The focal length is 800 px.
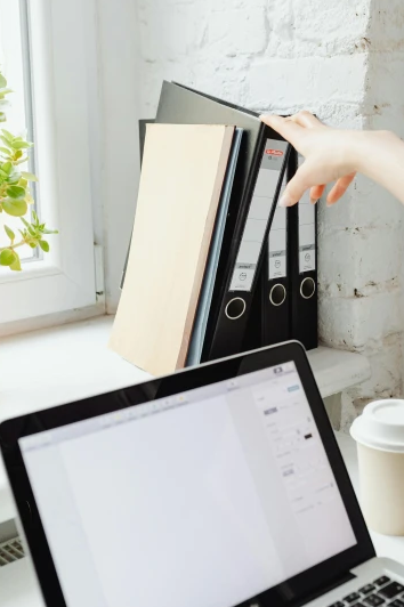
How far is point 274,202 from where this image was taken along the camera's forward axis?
1077mm

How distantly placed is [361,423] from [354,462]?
20 centimetres

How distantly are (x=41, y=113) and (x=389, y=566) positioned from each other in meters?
0.92

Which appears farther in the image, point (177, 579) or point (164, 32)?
point (164, 32)

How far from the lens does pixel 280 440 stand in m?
0.75

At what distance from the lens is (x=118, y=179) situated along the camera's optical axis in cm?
144

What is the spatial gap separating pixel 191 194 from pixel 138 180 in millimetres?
399

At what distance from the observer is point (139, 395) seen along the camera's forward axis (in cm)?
69

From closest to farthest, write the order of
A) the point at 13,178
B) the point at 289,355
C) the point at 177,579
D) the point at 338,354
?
the point at 177,579
the point at 289,355
the point at 13,178
the point at 338,354

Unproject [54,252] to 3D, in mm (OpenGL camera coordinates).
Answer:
(-255, 88, -1390)

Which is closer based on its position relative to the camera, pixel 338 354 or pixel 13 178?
pixel 13 178

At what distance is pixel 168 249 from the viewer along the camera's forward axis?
1136 millimetres

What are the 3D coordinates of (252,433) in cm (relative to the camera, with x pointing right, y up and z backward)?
(5, -12, -74)

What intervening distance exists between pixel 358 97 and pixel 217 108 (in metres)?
0.20

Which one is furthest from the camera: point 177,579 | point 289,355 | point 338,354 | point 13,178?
point 338,354

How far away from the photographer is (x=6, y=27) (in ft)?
4.26

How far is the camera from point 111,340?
4.07ft

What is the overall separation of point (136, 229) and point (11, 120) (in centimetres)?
31

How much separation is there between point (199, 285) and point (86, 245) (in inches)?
16.3

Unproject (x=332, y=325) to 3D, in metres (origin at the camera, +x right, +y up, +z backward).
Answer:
(0.20, -0.03, -1.23)

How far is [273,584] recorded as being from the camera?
70cm

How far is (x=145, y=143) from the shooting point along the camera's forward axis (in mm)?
1249
